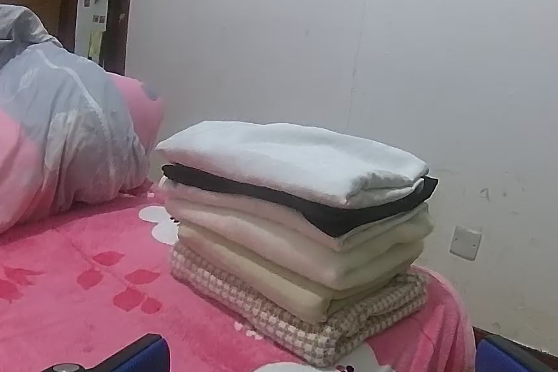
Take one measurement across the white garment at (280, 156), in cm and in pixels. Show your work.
Actual span ≈ 29.9 cm
Edge pixels: (179, 132), (415, 188)
Span in the image = √((415 − 179)² + (188 − 132)²) = 243 px
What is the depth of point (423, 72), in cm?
134.2
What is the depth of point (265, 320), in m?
0.534
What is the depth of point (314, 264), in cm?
48.1
